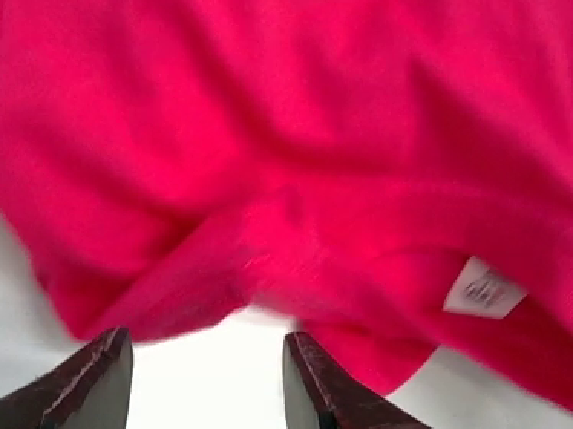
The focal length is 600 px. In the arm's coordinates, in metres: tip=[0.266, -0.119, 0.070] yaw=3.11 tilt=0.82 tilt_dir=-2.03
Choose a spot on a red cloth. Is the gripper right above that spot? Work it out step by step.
Red cloth: at (291, 108)
Going straight down, the gripper lands at: (172, 320)
Gap right in the picture ≈ 0.036 m
Gap up in the picture ≈ 0.060 m
Picture right, in the arm's axes = (cos(yaw), sin(yaw)) = (cos(3.11), sin(3.11)) = (-1.000, 0.032)
Picture up, in the arm's axes = (-sin(yaw), cos(yaw)) = (-0.032, -1.000)
Move = gap right × picture right + gap up × picture up = 0.036 × (-1.000, 0.032) + 0.060 × (-0.032, -1.000) = (-0.038, -0.059) m
Goal = tip + move = (0.266, -0.119) + (-0.038, -0.059) = (0.228, -0.178) m
Length of the move = √((-0.038)² + (-0.059)²) = 0.070 m
Lined up (within 0.02 m)? 0.070 ≥ 0.02, so no
